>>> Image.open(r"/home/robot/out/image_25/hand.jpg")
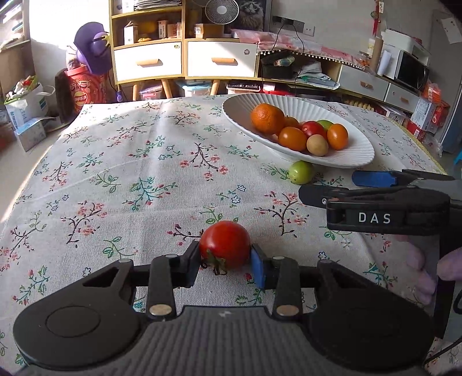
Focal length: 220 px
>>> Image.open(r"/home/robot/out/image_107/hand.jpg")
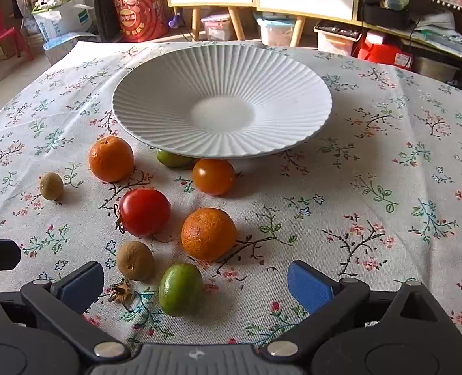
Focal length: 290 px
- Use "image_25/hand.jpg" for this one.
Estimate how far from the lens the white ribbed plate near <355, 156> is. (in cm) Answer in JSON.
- {"estimate_cm": 21.6}
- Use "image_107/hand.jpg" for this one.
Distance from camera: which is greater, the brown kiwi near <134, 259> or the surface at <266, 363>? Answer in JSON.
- {"estimate": "brown kiwi near <134, 259>"}
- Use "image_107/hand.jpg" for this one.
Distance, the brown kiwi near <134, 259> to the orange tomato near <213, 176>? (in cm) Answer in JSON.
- {"estimate_cm": 8.4}
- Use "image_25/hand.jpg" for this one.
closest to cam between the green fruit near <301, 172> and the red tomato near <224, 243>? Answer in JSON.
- {"estimate": "red tomato"}
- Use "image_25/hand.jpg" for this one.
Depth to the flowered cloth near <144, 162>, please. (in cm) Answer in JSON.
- {"estimate_cm": 23.6}
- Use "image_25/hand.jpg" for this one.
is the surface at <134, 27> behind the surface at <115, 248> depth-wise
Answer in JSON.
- {"estimate": true}
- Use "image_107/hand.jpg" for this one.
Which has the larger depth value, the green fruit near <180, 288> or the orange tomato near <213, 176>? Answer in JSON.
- {"estimate": "orange tomato"}
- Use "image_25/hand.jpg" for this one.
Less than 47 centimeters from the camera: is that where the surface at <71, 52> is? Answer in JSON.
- {"estimate": false}
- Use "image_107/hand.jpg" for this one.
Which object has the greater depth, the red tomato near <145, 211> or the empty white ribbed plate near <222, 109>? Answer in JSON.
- {"estimate": "empty white ribbed plate"}
